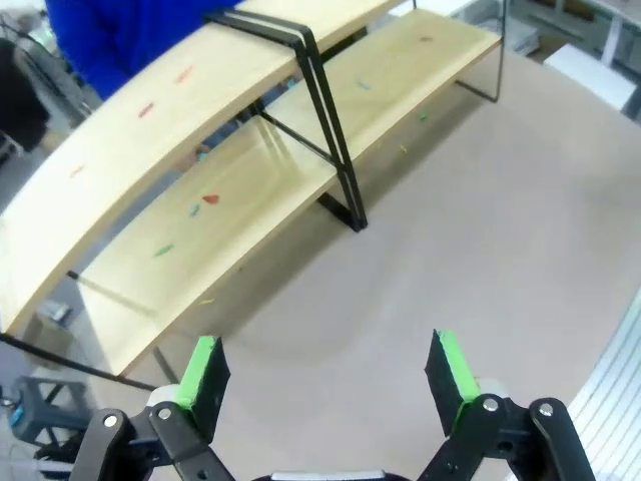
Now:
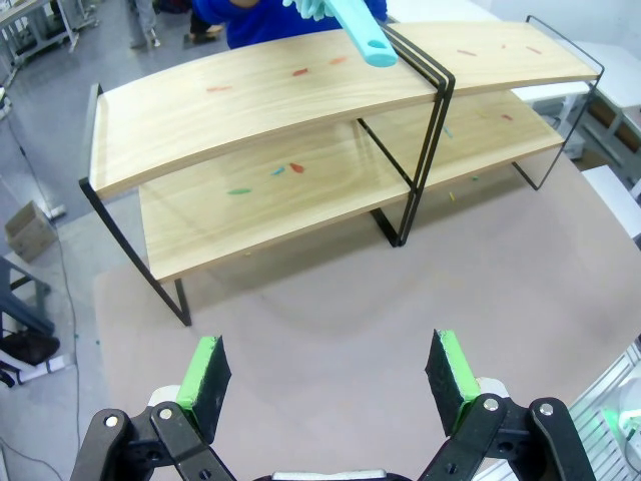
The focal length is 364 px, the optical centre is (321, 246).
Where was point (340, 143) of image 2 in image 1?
[248, 151]
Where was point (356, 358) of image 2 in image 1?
[356, 370]
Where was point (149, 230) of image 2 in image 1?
[99, 325]
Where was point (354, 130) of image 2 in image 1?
[260, 129]
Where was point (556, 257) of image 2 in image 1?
[544, 167]
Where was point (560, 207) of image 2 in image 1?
[529, 110]
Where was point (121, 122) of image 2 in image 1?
[10, 246]
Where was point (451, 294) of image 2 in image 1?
[438, 258]
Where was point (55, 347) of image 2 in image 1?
hidden
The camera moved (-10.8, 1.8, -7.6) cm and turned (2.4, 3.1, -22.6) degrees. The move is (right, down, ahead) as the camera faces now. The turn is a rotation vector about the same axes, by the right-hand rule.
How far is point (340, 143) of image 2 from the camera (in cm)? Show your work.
In image 1: (248, 151)
Lens distortion: small
Without the rotation = (248, 151) rotated by (-2.4, -3.1, 22.6) degrees = (268, 141)
Shift in x = 268 − 340 = -72 px
Pixels from centre = 268 − 321 = -53 px
Depth = (focal length × move right − pixels from centre × move ahead) / shift = (364 × (-10.8) − (-53) × (-7.6)) / (-72) = (-3931.2 − 402.8) / (-72) = -4334 / (-72) = 60.2 cm
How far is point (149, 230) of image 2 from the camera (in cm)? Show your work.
In image 1: (99, 325)
Lens distortion: too large to triangulate
Depth by eye ≈ 49.7 cm
